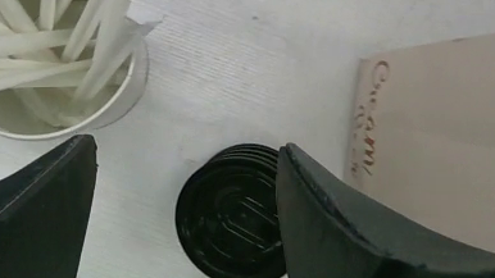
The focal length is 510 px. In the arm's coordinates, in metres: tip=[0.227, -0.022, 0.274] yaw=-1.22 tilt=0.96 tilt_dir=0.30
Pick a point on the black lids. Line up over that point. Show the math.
Black lids: pixel (231, 217)
Going straight down, the gripper lands at: (174, 137)
Offset right in the picture ≈ 0.040 m
Offset up in the picture ≈ -0.055 m
Picture right, in the arm's axes = (cos(yaw), sin(yaw)) = (cos(-1.22), sin(-1.22)) = (0.344, -0.939)
Picture up, in the arm's axes = (-sin(yaw), cos(yaw)) = (0.939, 0.344)
Move = offset right * picture right + offset up * picture up = 0.040 * (0.344, -0.939) + (-0.055) * (0.939, 0.344) = (-0.038, -0.056) m
Goal = tip + move = (0.227, -0.022) + (-0.038, -0.056) = (0.189, -0.078) m
Length of the move = sqrt((-0.038)^2 + (-0.056)^2) = 0.068 m
Lined up already (within 0.02 m)? 0.068 >= 0.02, so no
